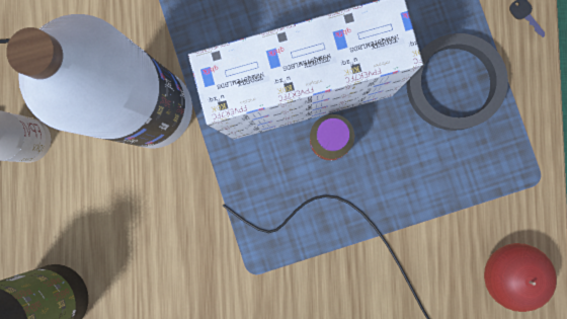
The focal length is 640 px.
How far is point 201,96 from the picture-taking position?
1.664 ft

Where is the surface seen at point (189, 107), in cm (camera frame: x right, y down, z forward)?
(-10.1, -5.6, 68.3)

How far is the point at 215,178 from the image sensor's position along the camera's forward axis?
69.4cm

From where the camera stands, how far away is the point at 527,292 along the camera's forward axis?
618 mm

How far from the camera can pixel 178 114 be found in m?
0.634

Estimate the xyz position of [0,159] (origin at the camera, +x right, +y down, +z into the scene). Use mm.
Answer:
(-282, 0, 625)

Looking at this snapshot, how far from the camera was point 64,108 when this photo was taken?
438mm

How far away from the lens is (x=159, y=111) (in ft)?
1.838

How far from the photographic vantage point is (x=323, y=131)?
0.600 metres

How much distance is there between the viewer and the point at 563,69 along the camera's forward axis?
1536mm

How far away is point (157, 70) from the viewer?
21.55 inches

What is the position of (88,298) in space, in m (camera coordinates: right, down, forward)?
(-0.214, 0.152, 0.695)
